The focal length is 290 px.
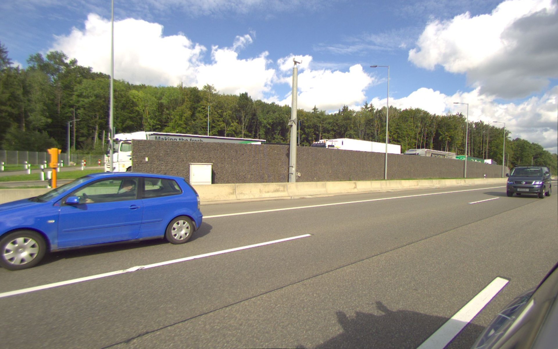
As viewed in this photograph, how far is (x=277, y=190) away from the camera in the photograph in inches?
638

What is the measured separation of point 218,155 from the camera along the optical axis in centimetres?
1876

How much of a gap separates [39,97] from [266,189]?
8124 cm

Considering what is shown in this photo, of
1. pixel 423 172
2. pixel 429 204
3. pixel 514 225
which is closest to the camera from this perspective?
pixel 514 225

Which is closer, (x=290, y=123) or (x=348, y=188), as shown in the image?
(x=290, y=123)

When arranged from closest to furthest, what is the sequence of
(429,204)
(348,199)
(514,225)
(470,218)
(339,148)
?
(514,225) < (470,218) < (429,204) < (348,199) < (339,148)

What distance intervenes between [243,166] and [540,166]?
773 inches

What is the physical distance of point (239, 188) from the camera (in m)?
14.6

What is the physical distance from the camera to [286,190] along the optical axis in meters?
16.7

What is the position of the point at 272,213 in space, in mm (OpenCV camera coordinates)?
(-91, 1437, 10167)

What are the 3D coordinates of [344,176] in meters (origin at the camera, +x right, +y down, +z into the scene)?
(6.34, 0.45, 26.47)

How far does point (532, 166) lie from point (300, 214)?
18801mm

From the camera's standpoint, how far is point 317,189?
60.1 feet

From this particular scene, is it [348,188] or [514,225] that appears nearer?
[514,225]

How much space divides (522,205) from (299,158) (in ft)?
44.4

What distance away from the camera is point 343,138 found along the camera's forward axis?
32055mm

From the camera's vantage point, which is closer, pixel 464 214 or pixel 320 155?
pixel 464 214

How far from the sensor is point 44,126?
237ft

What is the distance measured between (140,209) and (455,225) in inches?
323

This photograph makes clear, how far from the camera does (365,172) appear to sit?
28.7 meters

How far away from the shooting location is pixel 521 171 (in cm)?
2122

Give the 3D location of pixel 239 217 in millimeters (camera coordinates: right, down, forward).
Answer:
(-1121, 1410, 9041)

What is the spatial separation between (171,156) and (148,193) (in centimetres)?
1258
